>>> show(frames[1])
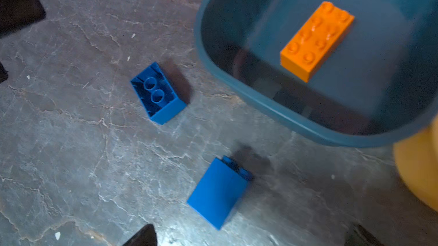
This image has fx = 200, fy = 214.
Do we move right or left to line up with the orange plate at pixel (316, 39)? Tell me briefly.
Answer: Right, I think.
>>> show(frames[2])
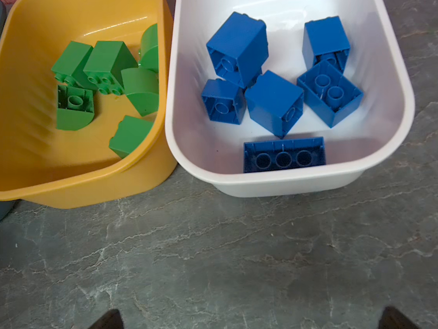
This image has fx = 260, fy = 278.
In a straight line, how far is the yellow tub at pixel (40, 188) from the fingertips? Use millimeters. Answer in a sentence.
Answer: It measures 170 mm.
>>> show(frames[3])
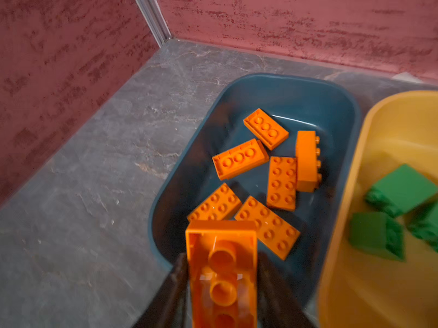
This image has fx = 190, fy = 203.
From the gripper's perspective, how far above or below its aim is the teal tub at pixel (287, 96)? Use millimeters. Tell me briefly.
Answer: Should be 45 mm up.
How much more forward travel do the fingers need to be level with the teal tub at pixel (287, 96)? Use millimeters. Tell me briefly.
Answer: Looks like 200 mm.
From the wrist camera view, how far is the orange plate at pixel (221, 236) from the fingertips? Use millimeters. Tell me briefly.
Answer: About 25 mm from the orange plate at pixel (221, 236).
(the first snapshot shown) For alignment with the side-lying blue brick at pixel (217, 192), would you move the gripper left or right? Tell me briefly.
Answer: Easy: left.
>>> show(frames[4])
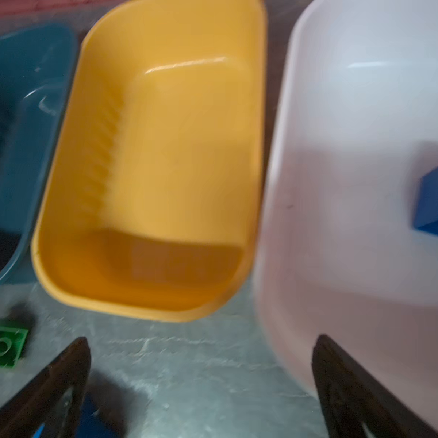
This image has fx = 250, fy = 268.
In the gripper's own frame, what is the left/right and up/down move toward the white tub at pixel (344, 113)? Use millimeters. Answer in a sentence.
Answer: Translate 126 mm right and 64 mm up.
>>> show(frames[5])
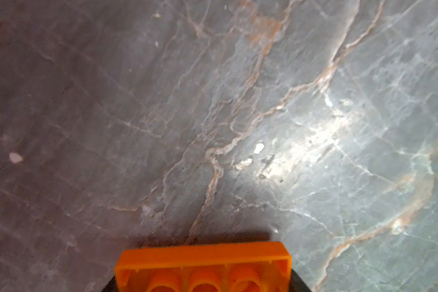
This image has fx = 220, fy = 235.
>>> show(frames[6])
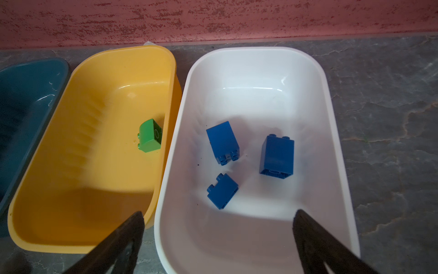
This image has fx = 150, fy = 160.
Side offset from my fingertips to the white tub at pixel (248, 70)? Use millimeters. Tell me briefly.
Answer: Roughly 51 mm right.
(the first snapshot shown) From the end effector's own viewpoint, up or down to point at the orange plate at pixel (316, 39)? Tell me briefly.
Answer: Direction: up.
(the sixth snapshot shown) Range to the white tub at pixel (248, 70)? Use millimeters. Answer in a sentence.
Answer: That's 229 mm.
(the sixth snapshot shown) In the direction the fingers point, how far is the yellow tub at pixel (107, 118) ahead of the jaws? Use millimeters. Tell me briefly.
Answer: About 188 mm.
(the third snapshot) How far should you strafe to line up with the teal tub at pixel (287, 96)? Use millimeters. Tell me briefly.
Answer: 96 mm right, roughly.
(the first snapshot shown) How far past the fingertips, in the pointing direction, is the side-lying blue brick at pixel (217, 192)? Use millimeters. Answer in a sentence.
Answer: That'd be 47 mm.
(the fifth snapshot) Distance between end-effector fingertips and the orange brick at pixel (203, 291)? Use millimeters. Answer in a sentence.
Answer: It measures 6 mm.
